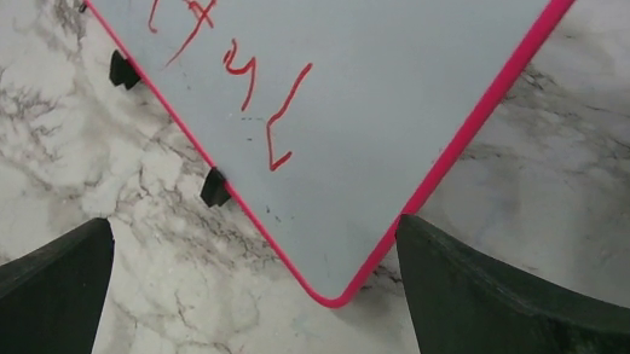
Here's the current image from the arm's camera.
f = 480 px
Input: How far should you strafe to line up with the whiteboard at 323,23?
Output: 3.1cm right.
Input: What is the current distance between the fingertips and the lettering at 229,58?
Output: 17.1cm.
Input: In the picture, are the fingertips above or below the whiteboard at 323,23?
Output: Below.
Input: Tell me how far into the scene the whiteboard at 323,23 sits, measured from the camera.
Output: 22.7cm.
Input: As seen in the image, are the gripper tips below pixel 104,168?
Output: Yes.
